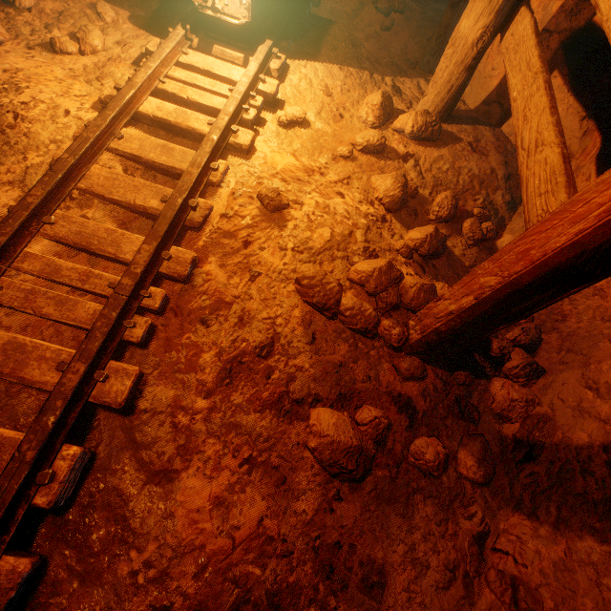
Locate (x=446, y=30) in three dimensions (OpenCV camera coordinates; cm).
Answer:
(154, -302, 335)

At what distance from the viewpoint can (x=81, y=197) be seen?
77.6 inches

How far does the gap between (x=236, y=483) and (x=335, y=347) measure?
2.93ft

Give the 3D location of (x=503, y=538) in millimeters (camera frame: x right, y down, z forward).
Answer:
(975, 1148, 1503)

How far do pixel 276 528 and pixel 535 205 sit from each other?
2.08 m

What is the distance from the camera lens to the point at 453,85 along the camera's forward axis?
2.82 m

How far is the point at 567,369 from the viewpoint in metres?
1.83

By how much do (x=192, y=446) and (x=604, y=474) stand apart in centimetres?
192

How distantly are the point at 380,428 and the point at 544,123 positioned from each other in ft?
6.18

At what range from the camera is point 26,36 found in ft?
8.88

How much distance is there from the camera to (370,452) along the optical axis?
166 centimetres

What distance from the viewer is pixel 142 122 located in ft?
7.98

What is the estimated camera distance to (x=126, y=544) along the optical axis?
1396 mm

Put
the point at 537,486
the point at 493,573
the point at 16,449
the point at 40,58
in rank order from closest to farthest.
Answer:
1. the point at 16,449
2. the point at 493,573
3. the point at 537,486
4. the point at 40,58

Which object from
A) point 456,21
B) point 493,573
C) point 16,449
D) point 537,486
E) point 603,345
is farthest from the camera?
point 456,21

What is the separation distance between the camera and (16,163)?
1.95 meters

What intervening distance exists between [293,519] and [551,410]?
5.12 ft

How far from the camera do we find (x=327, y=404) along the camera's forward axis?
1.76m

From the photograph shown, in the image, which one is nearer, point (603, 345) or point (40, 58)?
point (603, 345)

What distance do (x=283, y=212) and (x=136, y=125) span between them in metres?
1.41

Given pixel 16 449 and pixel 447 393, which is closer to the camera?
pixel 16 449

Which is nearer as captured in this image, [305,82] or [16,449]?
[16,449]

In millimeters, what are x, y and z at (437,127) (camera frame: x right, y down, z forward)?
(1241, -1671, 2867)
